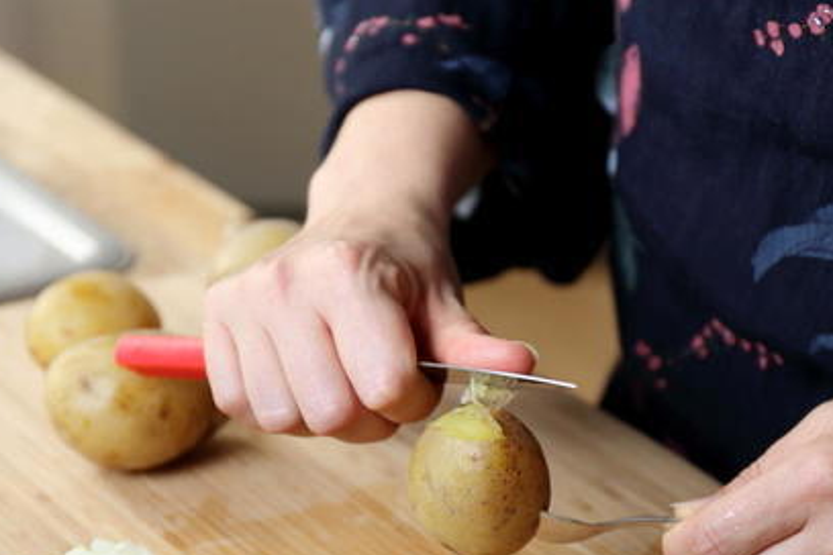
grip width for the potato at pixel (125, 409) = 60 millimetres
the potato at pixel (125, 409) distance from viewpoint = 955 millimetres
